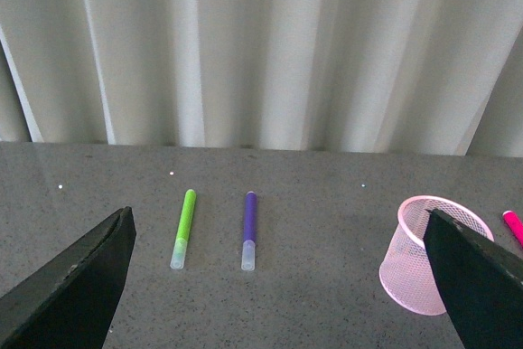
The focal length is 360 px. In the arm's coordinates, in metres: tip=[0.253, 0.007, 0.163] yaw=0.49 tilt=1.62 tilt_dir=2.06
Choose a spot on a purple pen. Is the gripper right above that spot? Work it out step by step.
Purple pen: at (249, 230)
Where the gripper would land: below the image
Error right in the image ≈ 0.006 m
Error up in the image ≈ 0.289 m
Image right, in the arm's axes = (cos(yaw), sin(yaw)) = (cos(0.49), sin(0.49)) = (0.882, 0.471)
Image up, in the arm's axes = (-sin(yaw), cos(yaw)) = (-0.471, 0.882)
Move = error right × image right + error up × image up = 0.006 × (0.882, 0.471) + 0.289 × (-0.471, 0.882) = (-0.131, 0.258) m
New position = tip + move = (0.253, 0.007) + (-0.131, 0.258) = (0.122, 0.265) m
Distance to move = √((-0.131)² + 0.258²) = 0.289 m
Lined up (within 0.02 m)? 0.289 ≥ 0.02, so no
